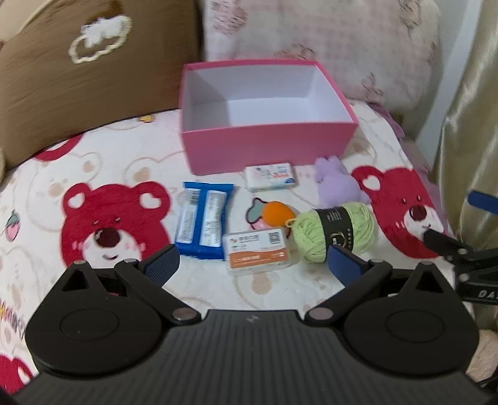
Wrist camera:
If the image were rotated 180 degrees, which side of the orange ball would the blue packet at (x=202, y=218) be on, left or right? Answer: right
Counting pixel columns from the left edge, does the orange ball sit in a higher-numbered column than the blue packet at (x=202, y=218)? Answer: yes
